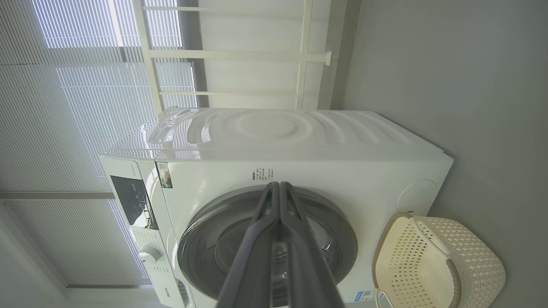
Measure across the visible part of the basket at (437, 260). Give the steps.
Physical size ≈ 29.0 cm
Endpoints: (373, 260), (499, 260)
Size in the image = 499 − 373 = 126 px
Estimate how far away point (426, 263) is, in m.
0.603
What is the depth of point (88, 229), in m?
1.877
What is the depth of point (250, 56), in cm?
118.8
